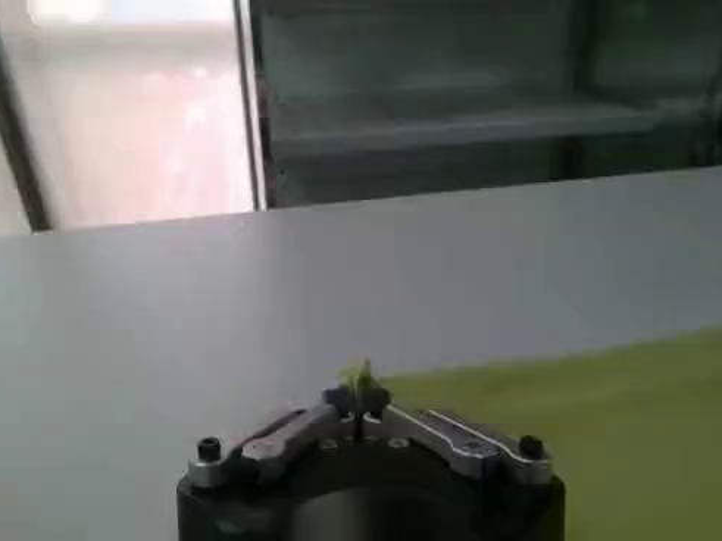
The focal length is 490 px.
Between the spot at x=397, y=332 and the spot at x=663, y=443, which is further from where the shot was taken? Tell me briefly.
I'd go with the spot at x=397, y=332.
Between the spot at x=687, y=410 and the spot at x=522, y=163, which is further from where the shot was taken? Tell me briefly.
I'd go with the spot at x=522, y=163.
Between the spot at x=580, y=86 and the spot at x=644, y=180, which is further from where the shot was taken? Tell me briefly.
I'd go with the spot at x=580, y=86.
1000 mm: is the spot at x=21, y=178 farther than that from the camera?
Yes.
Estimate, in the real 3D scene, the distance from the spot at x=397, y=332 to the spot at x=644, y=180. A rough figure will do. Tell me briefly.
Roughly 399 mm in a straight line.
